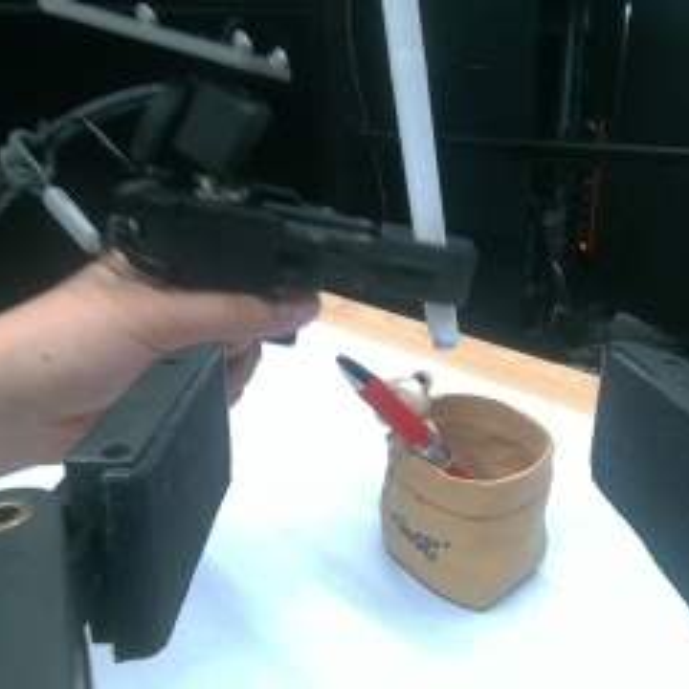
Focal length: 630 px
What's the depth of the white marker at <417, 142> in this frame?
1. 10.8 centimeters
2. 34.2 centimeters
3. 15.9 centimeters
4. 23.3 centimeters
4. 23.3 centimeters
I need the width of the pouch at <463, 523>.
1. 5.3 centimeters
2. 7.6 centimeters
2. 7.6 centimeters
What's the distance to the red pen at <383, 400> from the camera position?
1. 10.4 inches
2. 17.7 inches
1. 10.4 inches
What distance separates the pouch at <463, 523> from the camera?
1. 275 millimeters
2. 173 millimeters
1. 275 millimeters
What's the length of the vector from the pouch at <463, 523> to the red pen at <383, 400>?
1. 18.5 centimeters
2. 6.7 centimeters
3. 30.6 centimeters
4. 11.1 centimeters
2. 6.7 centimeters
